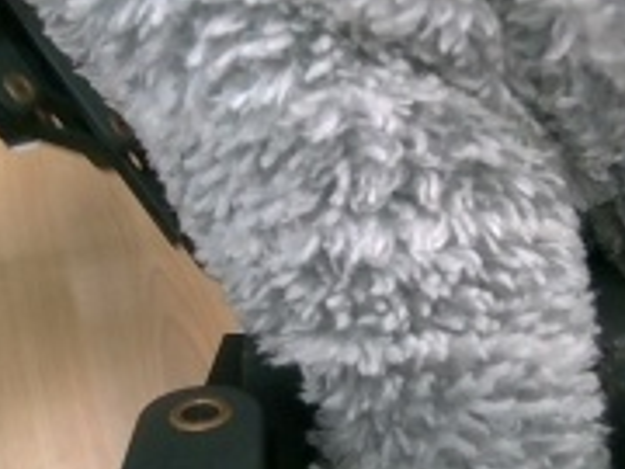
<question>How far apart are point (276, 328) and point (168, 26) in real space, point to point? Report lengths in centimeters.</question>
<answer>3.0</answer>
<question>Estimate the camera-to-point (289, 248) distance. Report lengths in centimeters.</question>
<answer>7.2</answer>
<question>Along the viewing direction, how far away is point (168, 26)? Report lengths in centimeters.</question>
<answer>6.9</answer>
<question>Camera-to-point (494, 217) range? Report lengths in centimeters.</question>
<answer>7.2</answer>
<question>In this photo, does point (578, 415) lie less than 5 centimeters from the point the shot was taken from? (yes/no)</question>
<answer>No.</answer>
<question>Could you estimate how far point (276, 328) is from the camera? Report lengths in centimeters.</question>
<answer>7.6</answer>
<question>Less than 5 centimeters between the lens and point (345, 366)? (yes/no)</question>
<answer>No.</answer>
